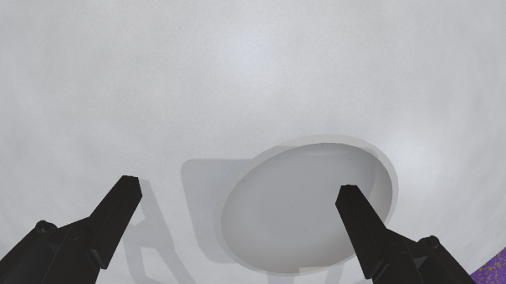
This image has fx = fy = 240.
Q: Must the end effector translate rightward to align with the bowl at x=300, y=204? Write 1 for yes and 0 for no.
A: 1
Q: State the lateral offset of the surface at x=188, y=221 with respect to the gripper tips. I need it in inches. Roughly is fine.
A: Left: 1 in.
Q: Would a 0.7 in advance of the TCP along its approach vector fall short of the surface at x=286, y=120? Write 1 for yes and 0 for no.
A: 0
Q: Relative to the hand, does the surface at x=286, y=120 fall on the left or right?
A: Right.
